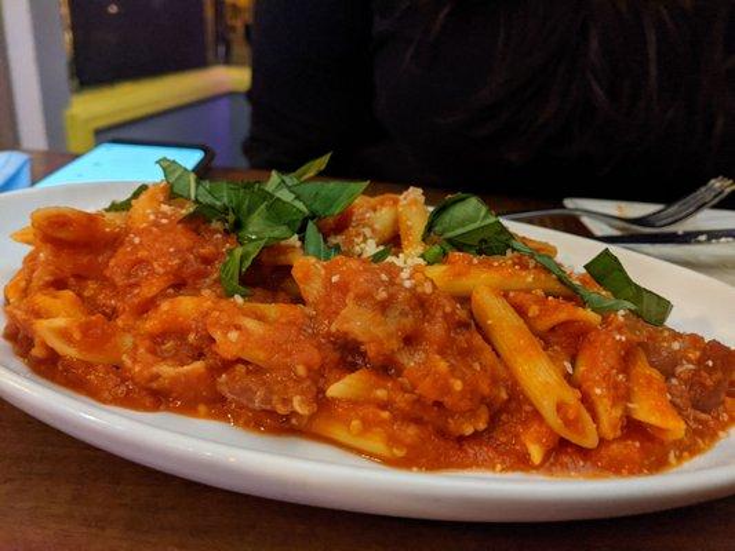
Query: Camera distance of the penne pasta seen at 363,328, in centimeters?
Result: Approximately 33 cm
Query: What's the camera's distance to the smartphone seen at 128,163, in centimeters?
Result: Approximately 60 cm
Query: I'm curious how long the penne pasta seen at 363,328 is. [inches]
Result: Approximately 9 in
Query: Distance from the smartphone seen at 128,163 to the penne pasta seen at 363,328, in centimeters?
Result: Approximately 31 cm
